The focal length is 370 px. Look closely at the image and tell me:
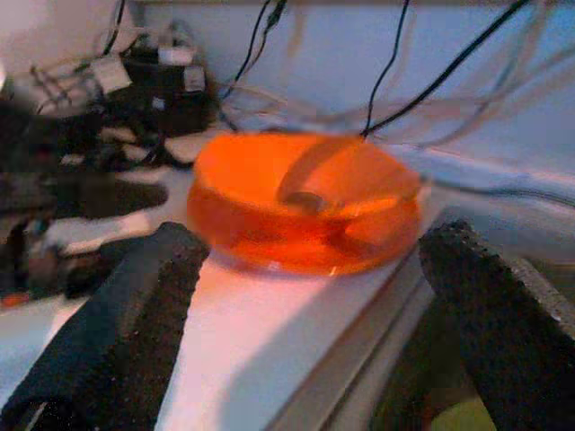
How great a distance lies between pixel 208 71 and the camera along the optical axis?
0.621 metres

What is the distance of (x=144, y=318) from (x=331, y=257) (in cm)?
23.6

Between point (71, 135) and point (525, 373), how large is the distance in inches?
18.62

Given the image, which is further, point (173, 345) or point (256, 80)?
point (256, 80)

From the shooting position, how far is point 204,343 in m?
0.219

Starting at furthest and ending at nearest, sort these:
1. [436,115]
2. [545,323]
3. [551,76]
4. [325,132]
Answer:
[325,132]
[436,115]
[551,76]
[545,323]

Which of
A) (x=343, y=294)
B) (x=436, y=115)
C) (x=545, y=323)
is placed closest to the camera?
(x=545, y=323)

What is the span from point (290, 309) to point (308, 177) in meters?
0.182

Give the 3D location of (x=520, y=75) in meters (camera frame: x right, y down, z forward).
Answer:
(0.237, -0.138, 0.355)

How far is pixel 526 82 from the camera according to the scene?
0.354 meters

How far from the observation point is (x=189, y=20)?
62.2cm

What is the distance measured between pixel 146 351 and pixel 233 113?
0.582 metres

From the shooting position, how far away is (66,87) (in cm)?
62.9

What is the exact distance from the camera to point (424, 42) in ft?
1.278

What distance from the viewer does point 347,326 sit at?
240mm

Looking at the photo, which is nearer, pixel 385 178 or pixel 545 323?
pixel 545 323

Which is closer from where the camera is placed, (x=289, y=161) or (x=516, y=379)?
(x=516, y=379)

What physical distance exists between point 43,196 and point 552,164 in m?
0.457

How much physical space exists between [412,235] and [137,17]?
657mm

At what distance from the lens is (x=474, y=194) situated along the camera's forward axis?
428 millimetres

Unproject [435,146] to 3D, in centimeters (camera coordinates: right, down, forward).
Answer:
(18.9, -8.3, 44.6)

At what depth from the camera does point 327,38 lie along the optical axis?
0.465 m

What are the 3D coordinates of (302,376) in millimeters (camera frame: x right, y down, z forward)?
(10, 94, 205)
